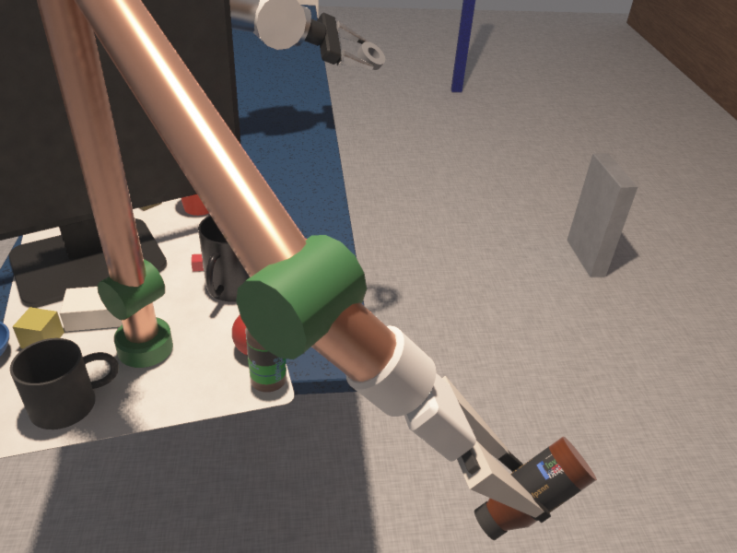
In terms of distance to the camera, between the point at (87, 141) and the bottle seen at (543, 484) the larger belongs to the point at (87, 141).
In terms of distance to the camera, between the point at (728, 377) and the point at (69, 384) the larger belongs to the point at (728, 377).
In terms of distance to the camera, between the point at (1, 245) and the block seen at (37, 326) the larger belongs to the point at (1, 245).
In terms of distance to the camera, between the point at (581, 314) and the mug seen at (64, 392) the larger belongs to the point at (581, 314).
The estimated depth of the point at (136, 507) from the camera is 1522 mm.
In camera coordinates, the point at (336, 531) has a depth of 1500 mm.
